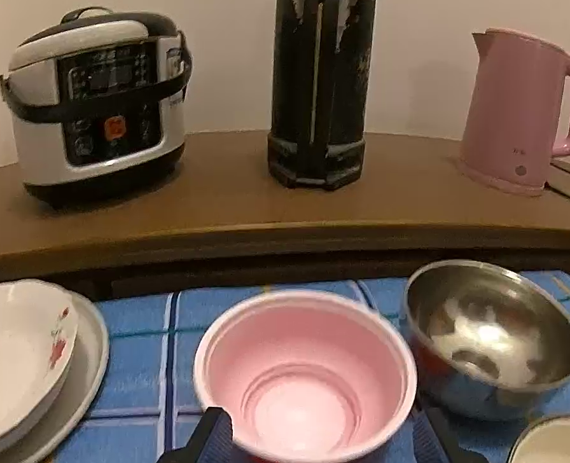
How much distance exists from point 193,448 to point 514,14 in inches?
35.73

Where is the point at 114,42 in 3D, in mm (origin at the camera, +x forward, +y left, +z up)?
(326, 166, 192)

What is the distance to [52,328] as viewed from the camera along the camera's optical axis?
9.68 inches

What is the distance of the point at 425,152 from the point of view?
62.5cm

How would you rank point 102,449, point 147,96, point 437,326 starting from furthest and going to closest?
point 147,96 > point 437,326 > point 102,449

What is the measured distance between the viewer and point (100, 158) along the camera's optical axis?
14.31 inches

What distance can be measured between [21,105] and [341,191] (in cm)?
35.7

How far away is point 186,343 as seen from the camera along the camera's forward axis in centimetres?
27.0

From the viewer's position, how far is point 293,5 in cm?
35.5

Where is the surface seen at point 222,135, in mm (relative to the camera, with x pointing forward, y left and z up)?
(660, 108, 169)

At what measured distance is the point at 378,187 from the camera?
1.456 ft

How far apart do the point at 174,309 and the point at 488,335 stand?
0.246 m

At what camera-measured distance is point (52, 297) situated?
0.263 meters

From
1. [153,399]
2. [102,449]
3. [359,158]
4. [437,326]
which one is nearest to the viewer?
[102,449]

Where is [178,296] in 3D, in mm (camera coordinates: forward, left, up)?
(323, 91, -53)

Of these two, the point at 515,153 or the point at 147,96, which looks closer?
the point at 147,96

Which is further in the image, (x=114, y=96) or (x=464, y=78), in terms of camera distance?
(x=464, y=78)

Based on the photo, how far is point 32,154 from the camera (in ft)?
1.142

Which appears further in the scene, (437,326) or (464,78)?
(464,78)

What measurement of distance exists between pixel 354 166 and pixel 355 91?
0.298 ft

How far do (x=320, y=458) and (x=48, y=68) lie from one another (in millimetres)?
392

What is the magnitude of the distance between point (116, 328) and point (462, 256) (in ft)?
1.144

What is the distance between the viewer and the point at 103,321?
11.05 inches
